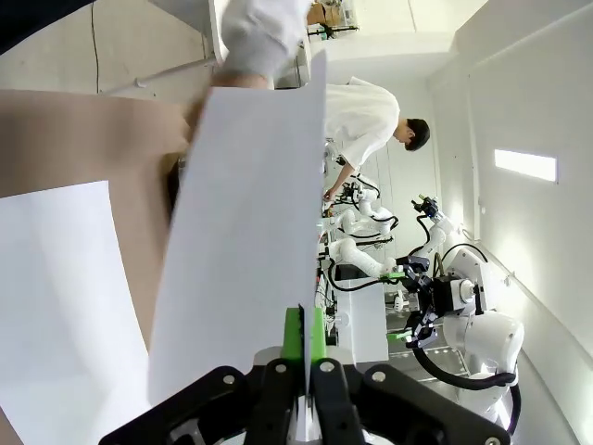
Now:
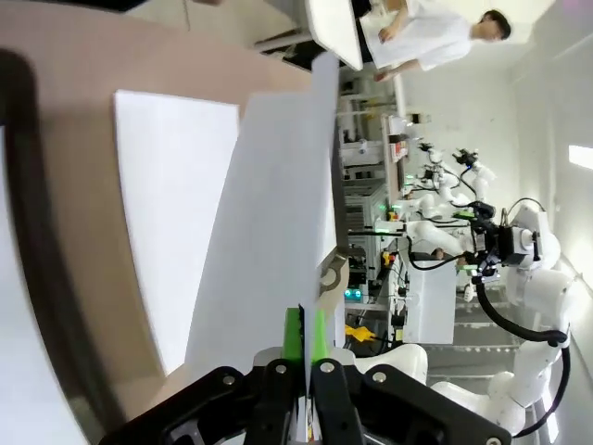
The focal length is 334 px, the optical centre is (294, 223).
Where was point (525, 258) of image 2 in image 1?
[465, 308]
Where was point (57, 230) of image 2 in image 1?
out of view
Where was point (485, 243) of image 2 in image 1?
[418, 302]
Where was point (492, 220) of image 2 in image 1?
[425, 273]
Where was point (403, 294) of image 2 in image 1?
[332, 314]
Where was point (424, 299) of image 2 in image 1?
[354, 319]
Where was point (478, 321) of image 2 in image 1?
hidden
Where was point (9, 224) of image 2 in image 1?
out of view
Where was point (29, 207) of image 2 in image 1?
out of view
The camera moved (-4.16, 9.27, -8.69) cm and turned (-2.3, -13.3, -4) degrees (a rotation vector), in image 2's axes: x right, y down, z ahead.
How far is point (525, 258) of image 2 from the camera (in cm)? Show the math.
In image 1: (465, 308)
Lens distortion: too large to triangulate
Estimated depth ≈ 53.8 cm
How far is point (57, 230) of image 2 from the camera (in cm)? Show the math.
In image 1: out of view, so can't triangulate
Estimated depth ≈ 21.5 cm
